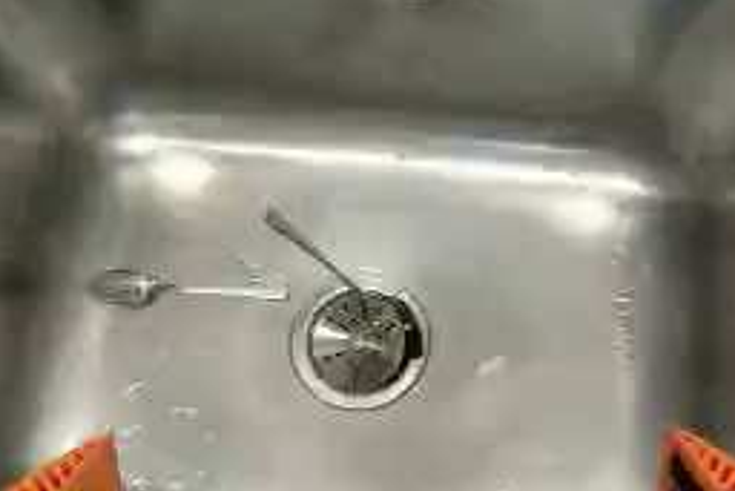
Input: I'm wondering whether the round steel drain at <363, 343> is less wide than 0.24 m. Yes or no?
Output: Yes
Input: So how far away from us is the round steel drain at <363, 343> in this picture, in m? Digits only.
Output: 0.539
